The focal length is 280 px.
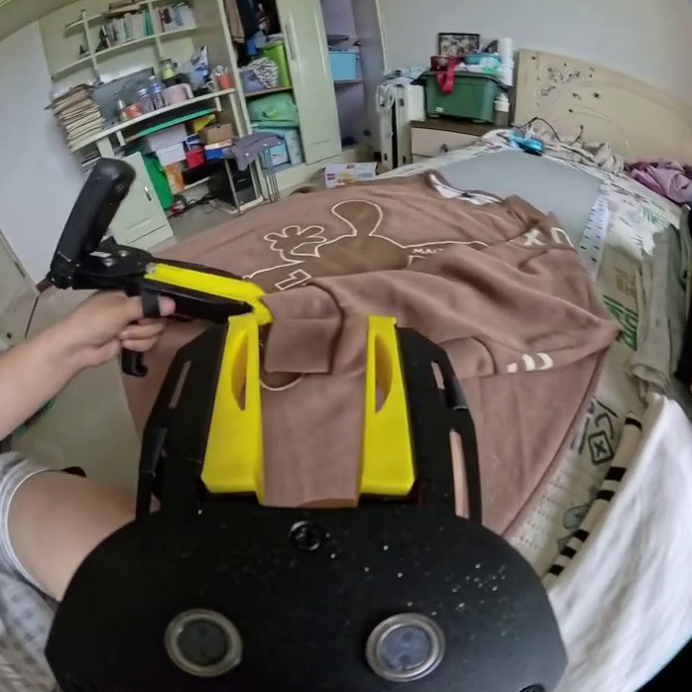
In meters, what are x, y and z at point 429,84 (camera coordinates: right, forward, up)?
(0.747, 1.584, 2.007)

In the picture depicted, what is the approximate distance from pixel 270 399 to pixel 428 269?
0.909 feet

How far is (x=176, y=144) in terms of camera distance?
1766 mm

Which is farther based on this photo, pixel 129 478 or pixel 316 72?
pixel 316 72

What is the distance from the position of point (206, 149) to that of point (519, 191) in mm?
2328

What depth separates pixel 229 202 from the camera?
2.190 meters

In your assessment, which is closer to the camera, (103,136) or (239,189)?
(103,136)

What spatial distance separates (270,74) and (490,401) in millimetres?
2849

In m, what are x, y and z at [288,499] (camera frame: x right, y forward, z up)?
(-0.044, 0.212, -0.127)

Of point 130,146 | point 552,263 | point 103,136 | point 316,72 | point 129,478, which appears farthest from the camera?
point 316,72

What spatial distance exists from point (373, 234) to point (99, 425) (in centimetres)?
140.2

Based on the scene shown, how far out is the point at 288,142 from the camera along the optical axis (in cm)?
221.7

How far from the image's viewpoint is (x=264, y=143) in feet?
5.017

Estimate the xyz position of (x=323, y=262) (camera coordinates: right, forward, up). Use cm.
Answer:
(-3.4, 43.5, 13.3)

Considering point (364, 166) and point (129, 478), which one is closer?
point (129, 478)

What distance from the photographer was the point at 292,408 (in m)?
0.264

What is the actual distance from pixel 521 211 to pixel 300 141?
8.475ft

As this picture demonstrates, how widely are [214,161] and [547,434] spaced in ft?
8.981

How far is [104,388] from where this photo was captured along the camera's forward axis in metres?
1.099

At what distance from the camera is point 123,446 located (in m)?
0.899

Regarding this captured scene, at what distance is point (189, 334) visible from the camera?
33.1 cm

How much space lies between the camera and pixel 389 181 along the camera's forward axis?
694mm

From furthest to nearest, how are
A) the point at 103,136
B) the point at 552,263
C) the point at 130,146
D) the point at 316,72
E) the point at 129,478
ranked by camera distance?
the point at 316,72 > the point at 130,146 > the point at 103,136 > the point at 129,478 > the point at 552,263
